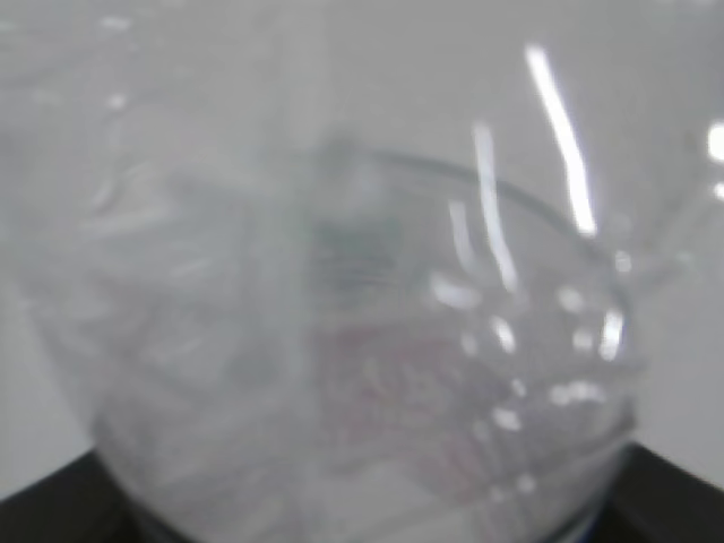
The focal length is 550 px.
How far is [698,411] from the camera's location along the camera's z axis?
0.944 feet
